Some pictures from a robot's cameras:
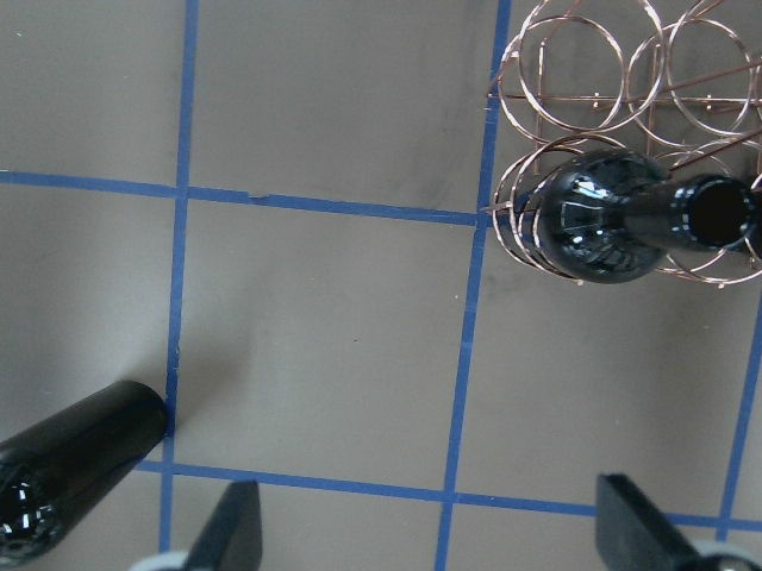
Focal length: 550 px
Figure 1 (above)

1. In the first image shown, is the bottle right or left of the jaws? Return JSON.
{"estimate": "left"}
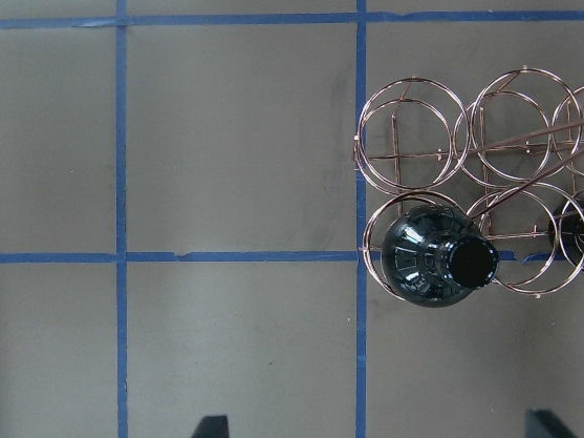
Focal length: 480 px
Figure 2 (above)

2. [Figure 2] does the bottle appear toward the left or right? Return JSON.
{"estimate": "right"}
